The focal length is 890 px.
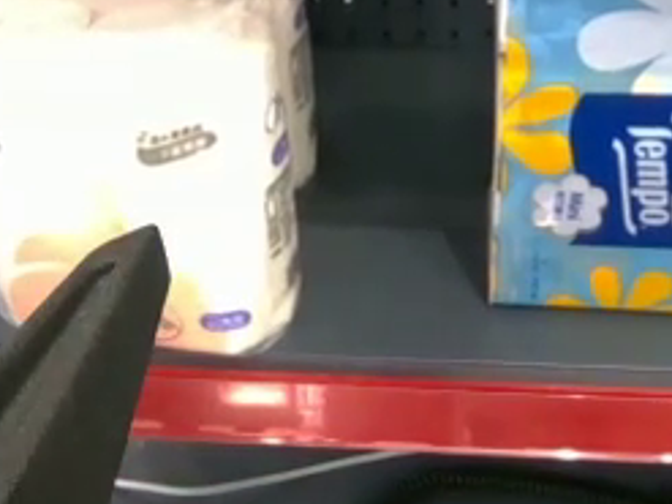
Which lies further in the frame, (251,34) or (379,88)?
(379,88)

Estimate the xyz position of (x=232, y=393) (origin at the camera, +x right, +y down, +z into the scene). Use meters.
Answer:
(-0.049, 0.072, 0.458)

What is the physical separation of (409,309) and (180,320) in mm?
115

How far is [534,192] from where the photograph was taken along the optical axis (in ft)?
1.326

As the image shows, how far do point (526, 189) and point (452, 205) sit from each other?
119 mm

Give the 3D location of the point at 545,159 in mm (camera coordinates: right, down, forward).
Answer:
(93, -40, 391)

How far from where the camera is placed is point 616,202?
0.401 m

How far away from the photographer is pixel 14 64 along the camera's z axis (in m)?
0.382

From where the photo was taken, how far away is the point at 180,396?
46.2 cm

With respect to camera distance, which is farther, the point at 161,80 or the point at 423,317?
the point at 423,317

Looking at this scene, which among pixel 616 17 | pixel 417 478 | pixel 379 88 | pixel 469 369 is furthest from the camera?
pixel 417 478

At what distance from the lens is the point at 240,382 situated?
456mm

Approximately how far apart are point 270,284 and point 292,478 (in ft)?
1.507

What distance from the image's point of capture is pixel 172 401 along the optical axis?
0.464 meters

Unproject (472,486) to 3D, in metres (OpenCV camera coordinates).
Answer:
(0.129, 0.219, 0.825)

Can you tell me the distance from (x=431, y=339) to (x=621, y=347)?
0.096 meters

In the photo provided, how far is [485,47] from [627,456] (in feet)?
1.018

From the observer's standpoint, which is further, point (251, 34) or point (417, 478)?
point (417, 478)

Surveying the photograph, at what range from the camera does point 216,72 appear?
37.2 cm

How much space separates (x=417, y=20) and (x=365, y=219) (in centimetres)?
17.4

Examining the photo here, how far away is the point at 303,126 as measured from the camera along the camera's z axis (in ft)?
1.711

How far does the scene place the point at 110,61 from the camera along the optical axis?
1.236 feet

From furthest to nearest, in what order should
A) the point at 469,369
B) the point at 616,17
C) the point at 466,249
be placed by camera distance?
the point at 466,249
the point at 469,369
the point at 616,17
